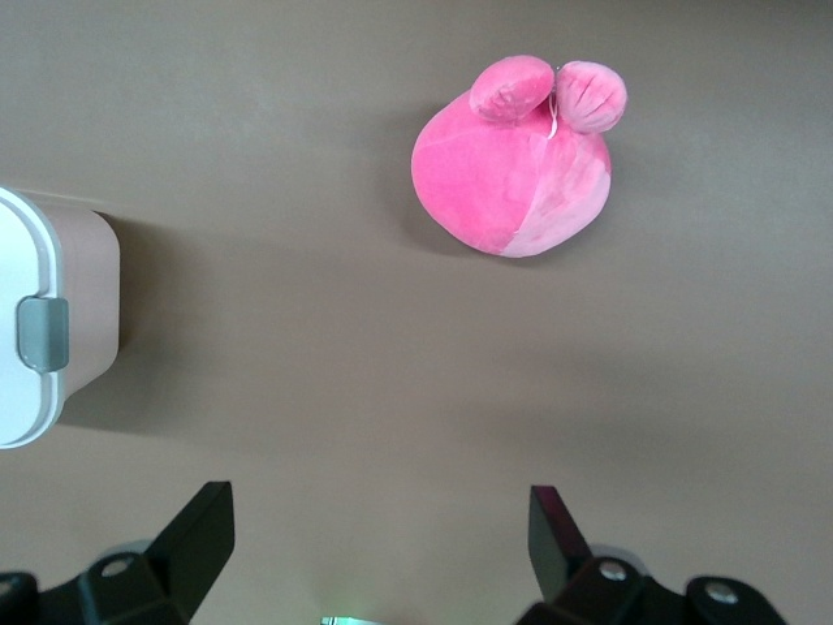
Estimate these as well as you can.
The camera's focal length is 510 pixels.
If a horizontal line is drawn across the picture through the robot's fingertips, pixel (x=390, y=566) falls below it.
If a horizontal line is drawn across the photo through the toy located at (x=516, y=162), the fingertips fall below it.
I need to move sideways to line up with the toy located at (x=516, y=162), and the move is 8.9 cm to the right.
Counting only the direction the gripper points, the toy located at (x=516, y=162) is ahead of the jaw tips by 25.1 cm.
